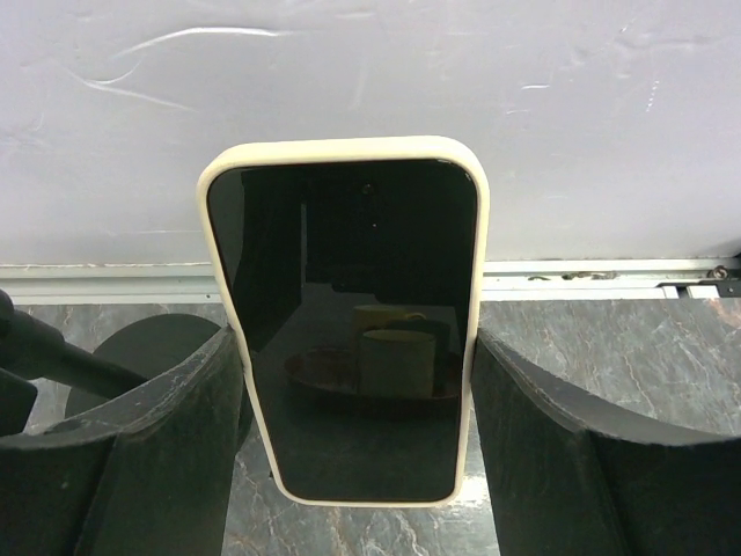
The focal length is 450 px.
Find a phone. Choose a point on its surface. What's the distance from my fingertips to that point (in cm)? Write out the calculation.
Where the fingertips would meet: at (362, 342), depth ≈ 14.9 cm
Phone: at (347, 336), depth ≈ 14.2 cm
Forward = object depth − fingertip depth = 14.2 − 14.9 = -0.7 cm
Right of the fingertips ≈ -0.5 cm
Down from the fingertips ≈ -0.3 cm
Total distance = √(forward² + right² + down²) = √((-0.7)² + (-0.5)² + (-0.3)²) = 0.9 cm
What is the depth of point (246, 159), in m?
0.114
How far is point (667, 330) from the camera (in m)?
0.298
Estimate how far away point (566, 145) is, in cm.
24.8
